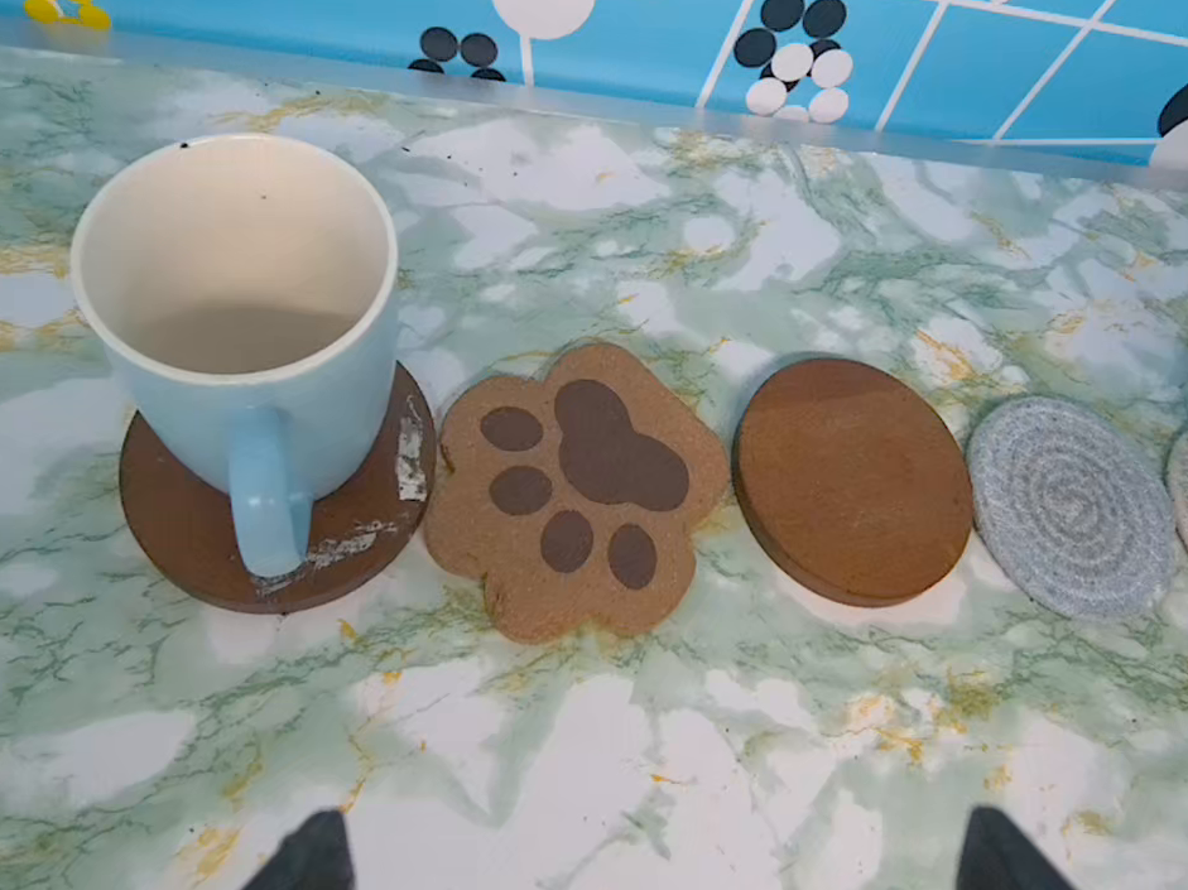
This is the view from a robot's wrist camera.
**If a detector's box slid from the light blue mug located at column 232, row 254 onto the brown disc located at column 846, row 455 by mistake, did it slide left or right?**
Right

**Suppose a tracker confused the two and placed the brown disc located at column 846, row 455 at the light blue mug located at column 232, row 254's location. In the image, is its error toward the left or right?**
Left

